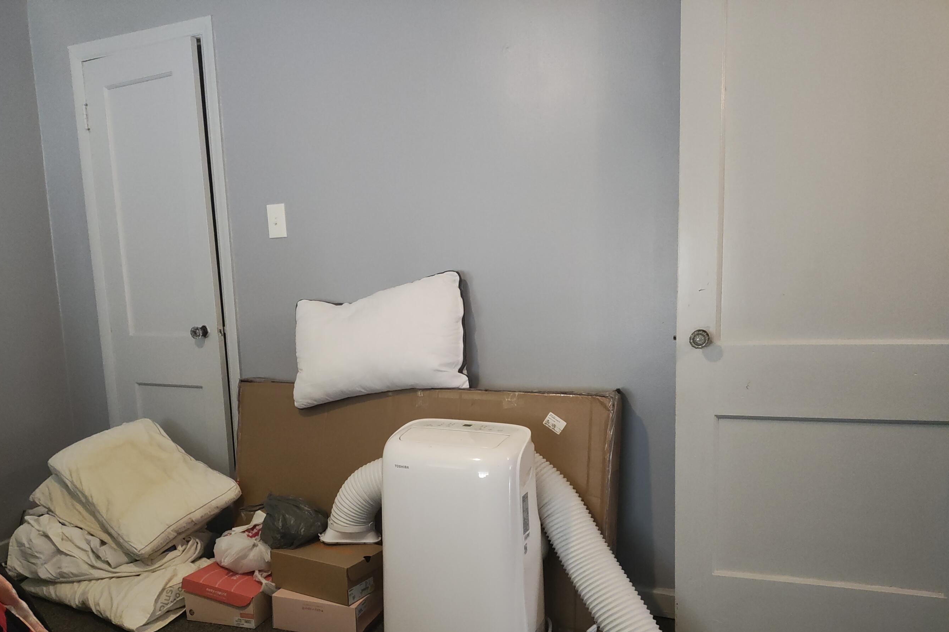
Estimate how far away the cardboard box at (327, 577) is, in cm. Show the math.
Edge pixels: (271, 568), (383, 573)
Actual size ≈ 36.6 cm
Size in the image = √((383 − 271)² + (573 − 568)²) = 112 px
Focal length ≈ 770 px
Distance from the camera = focal length × actual size / size in the image = 770 × 36.6 / 112 = 251.6 cm
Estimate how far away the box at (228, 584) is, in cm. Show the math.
Edge pixels: (192, 572), (272, 594)
Actual size ≈ 28.0 cm
Size in the image = √((272 − 192)² + (594 − 572)²) = 83 px
Distance from the camera = focal length × actual size / size in the image = 770 × 28.0 / 83 = 259.8 cm
